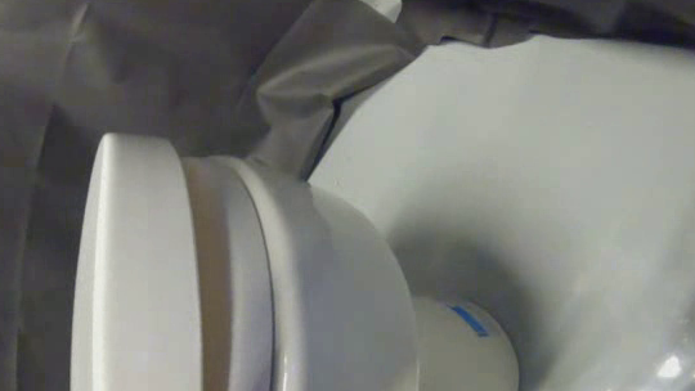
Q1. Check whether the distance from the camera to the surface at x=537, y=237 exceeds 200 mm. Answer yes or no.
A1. Yes.

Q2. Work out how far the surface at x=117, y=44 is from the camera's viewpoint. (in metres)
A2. Around 0.695 m.

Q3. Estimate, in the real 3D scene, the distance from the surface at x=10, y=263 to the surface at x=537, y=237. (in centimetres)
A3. Around 97.9 cm.

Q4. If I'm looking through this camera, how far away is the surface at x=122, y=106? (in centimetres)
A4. Around 75.8 cm.

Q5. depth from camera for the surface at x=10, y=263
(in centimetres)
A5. Around 68.2 cm.

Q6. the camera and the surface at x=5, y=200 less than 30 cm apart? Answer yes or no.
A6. No.

